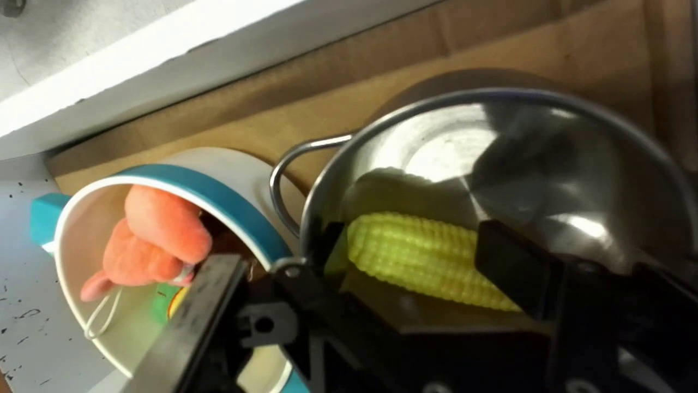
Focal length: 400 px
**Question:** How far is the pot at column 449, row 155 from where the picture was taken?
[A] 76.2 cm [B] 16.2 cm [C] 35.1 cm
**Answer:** [B]

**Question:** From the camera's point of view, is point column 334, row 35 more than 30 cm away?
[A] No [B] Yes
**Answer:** [A]

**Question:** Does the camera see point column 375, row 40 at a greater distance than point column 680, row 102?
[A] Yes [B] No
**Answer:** [A]

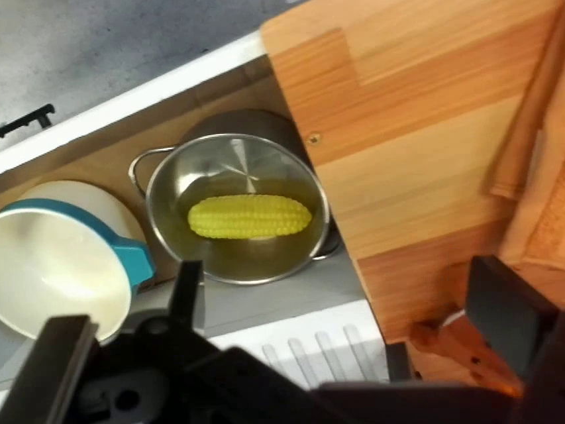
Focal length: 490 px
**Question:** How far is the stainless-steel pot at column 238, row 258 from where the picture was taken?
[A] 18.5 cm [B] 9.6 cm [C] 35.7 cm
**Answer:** [C]

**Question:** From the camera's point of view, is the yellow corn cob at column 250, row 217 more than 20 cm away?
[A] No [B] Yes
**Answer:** [B]

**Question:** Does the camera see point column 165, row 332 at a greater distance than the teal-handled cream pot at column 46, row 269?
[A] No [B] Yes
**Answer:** [A]

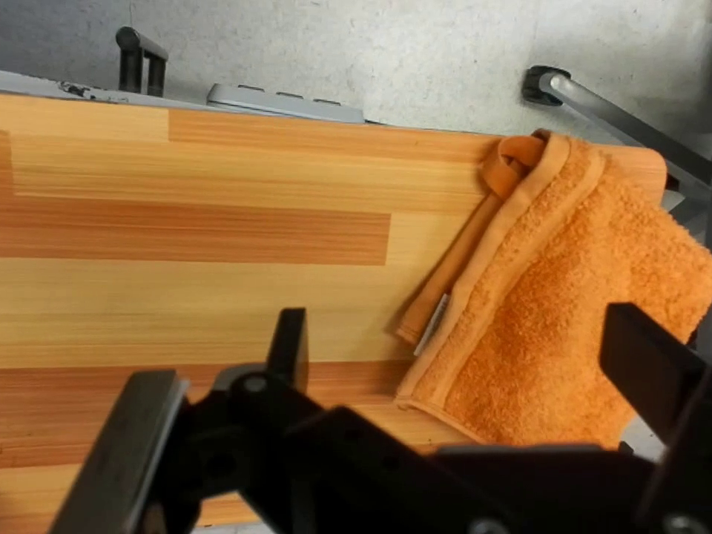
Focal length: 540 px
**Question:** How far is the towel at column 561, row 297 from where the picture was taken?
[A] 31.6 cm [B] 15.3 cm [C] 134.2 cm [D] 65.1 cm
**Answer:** [A]

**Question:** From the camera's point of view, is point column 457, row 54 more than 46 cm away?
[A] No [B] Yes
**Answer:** [B]

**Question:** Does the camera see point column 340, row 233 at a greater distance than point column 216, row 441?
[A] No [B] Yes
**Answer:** [B]

